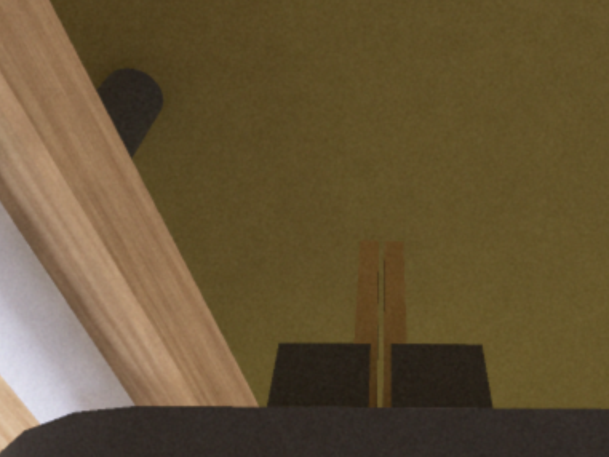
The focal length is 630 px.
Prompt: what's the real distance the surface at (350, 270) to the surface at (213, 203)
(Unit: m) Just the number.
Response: 0.279

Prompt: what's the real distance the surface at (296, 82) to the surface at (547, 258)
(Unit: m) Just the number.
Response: 0.566

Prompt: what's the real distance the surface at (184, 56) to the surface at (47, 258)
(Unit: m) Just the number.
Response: 0.872

